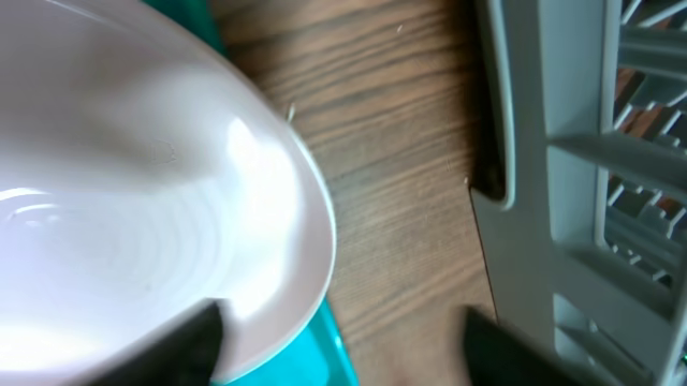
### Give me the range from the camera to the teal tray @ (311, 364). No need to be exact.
9 in

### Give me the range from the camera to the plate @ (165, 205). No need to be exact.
6 in

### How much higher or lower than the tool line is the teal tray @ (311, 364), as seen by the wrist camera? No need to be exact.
Down by 5 in

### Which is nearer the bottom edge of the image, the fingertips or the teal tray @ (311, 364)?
The teal tray @ (311, 364)

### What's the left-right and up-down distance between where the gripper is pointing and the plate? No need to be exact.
Left by 3 in, up by 0 in

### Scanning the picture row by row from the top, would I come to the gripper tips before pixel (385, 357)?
Yes

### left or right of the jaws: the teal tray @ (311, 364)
Left

